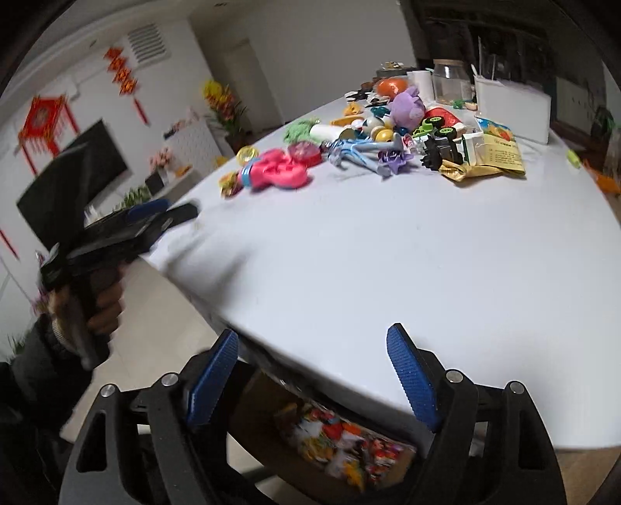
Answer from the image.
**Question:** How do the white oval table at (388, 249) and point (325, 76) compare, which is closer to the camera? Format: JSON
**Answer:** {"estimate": "white oval table at (388, 249)"}

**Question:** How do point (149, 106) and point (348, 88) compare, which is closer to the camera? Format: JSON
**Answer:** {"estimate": "point (149, 106)"}

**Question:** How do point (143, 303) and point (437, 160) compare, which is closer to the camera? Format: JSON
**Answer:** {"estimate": "point (437, 160)"}

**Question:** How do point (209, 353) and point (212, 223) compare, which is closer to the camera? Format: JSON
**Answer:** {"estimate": "point (209, 353)"}

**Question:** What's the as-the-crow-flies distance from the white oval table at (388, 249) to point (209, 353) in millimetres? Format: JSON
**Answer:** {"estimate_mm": 153}

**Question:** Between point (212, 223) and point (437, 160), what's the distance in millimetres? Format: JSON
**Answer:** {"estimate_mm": 310}

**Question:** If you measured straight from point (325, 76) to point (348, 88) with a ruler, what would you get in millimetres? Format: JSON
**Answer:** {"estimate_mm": 396}

